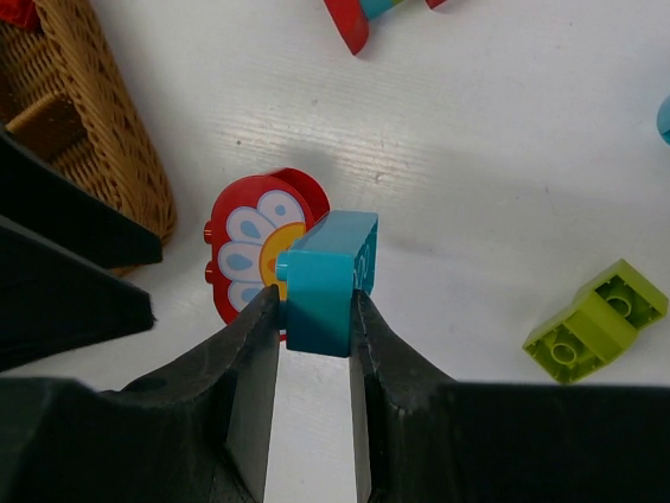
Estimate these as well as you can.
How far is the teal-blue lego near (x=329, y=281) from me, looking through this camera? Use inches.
5.3
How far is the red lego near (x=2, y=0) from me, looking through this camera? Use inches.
14.4
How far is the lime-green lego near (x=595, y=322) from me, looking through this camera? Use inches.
9.6
